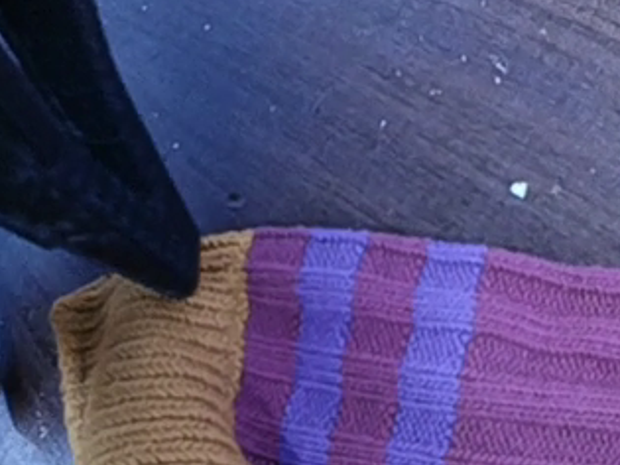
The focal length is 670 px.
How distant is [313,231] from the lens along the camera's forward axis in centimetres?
11.4

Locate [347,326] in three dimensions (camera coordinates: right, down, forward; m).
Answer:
(0.006, 0.015, 0.106)

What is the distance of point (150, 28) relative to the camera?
157mm

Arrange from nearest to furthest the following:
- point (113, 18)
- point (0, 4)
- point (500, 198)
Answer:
point (0, 4), point (500, 198), point (113, 18)

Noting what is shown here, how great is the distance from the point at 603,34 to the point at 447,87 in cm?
3.4

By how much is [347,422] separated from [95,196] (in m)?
0.051

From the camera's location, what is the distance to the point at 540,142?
0.116 metres

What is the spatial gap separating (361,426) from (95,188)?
53 mm

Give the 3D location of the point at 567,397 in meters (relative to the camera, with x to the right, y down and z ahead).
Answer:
(0.039, 0.024, 0.094)

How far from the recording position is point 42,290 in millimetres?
134

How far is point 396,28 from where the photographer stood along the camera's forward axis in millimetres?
135

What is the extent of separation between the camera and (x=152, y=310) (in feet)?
0.348

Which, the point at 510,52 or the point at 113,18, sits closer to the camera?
the point at 510,52

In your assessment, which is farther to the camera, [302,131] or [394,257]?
[302,131]

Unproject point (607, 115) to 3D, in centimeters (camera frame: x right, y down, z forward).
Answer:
(5.5, -2.2, 11.4)

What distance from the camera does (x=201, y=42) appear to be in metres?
0.150

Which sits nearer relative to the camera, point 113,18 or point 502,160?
point 502,160

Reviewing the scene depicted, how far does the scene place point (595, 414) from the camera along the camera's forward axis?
3.62 inches

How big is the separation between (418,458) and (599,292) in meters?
0.039

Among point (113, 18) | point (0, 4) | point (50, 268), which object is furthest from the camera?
point (113, 18)

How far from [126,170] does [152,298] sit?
22 mm

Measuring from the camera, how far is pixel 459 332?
0.101 metres
